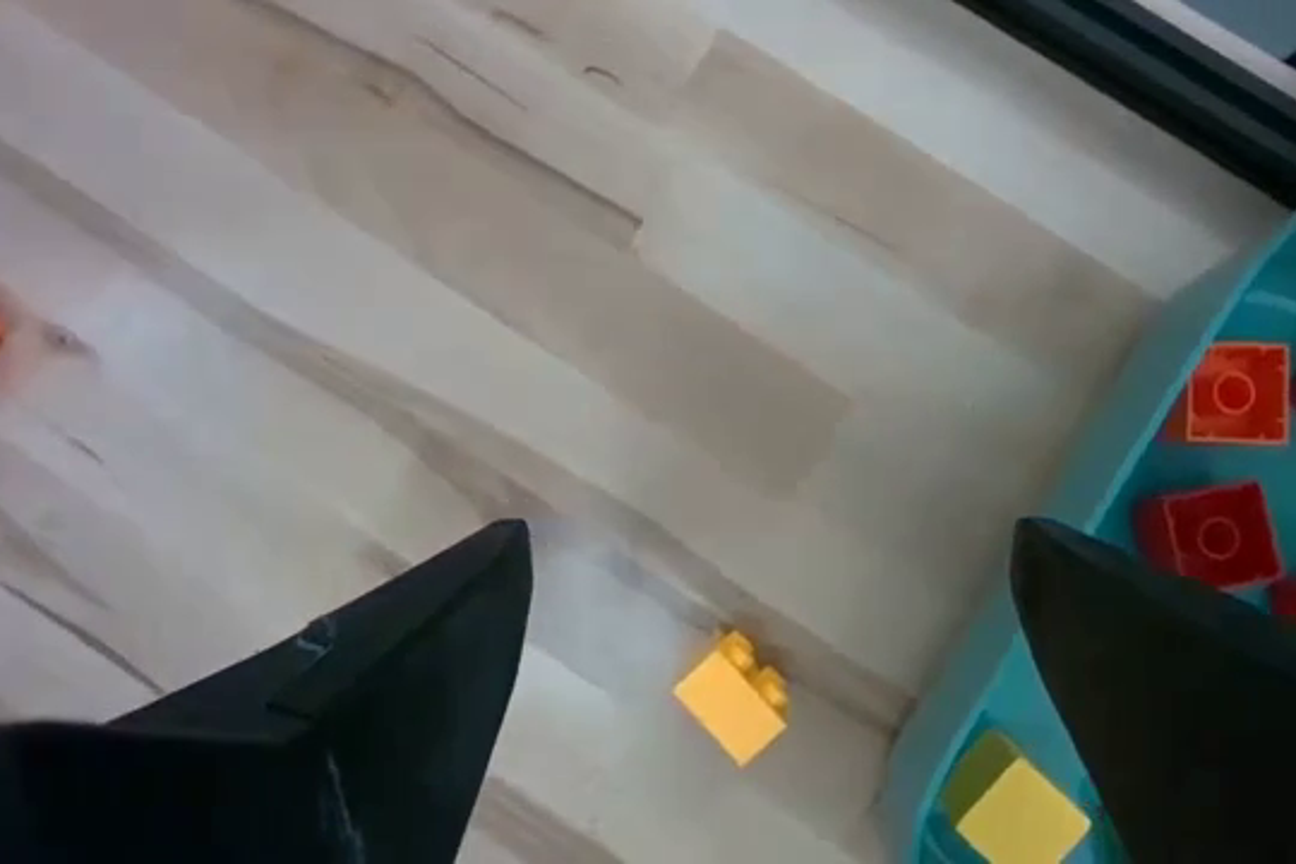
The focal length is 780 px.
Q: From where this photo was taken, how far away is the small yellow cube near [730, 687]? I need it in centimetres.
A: I'd estimate 23.7 cm.
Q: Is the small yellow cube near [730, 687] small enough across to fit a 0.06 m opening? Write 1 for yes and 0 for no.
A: 1
